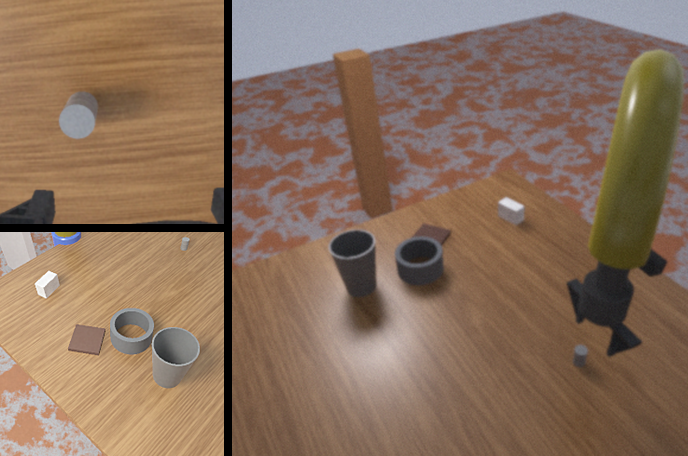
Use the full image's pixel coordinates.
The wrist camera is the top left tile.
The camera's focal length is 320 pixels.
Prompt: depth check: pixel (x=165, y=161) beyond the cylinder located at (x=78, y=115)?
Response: Yes

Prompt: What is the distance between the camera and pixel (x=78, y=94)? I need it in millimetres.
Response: Around 201 millimetres

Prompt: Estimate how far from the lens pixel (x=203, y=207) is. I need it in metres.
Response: Around 0.235 metres

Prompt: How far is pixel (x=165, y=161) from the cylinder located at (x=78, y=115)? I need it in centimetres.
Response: Around 7.7 centimetres

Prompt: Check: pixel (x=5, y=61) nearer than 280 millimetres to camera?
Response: Yes

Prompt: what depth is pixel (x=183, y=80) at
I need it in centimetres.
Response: Around 20.7 centimetres

